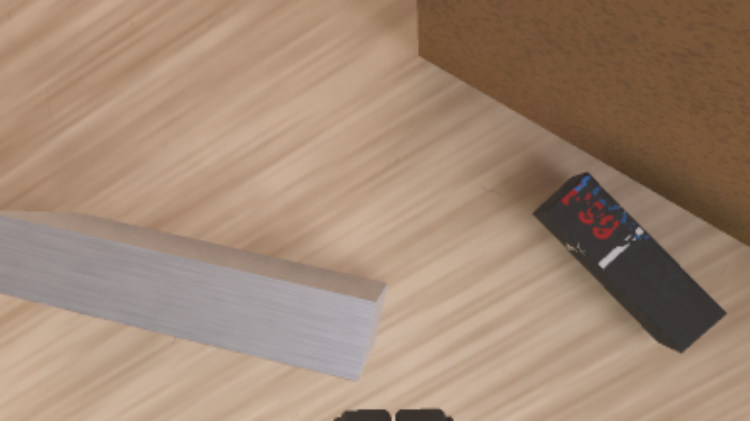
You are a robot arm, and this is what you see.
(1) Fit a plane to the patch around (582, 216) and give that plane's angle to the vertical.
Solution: approx. 90°
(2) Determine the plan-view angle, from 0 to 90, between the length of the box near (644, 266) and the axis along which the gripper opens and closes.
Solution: approx. 47°
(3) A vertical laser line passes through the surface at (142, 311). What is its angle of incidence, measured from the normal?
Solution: approx. 0°
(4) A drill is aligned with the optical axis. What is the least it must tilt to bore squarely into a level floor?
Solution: approx. 4°
